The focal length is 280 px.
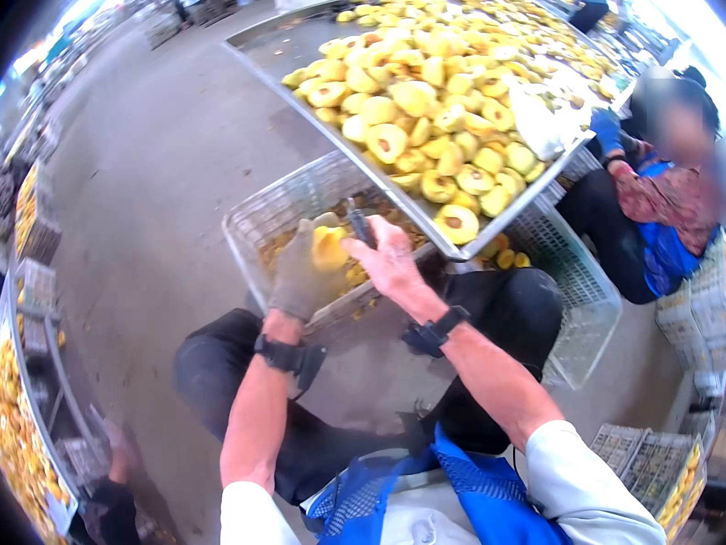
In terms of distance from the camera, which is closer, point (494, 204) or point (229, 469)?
point (229, 469)

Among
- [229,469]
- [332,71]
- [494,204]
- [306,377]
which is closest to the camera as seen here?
[229,469]

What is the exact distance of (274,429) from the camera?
314 millimetres

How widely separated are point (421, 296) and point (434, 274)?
59.0 cm

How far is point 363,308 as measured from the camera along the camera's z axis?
2.886 feet

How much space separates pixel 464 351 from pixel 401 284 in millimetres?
117

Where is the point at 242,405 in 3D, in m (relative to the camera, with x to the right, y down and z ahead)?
(-0.155, 0.167, 0.301)

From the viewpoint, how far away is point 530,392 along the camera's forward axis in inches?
10.79

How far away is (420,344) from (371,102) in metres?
0.455

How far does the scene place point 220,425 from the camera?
0.316m

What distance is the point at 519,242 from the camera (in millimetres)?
883

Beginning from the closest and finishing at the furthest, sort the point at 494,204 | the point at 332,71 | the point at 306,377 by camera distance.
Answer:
the point at 306,377, the point at 494,204, the point at 332,71

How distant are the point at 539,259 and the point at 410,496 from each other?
85.7 cm

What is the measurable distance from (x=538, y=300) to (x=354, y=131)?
17.51 inches

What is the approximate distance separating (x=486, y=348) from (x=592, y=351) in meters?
0.587

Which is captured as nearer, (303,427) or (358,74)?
(303,427)

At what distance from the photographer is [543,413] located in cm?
25.3

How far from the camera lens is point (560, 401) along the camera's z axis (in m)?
0.708

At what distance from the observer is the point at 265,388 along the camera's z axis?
0.324 meters

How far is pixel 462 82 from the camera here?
461mm

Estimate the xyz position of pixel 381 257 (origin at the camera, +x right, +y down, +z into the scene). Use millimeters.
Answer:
(24, -20, 365)

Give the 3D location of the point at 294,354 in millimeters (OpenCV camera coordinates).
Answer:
(-94, 110, 358)
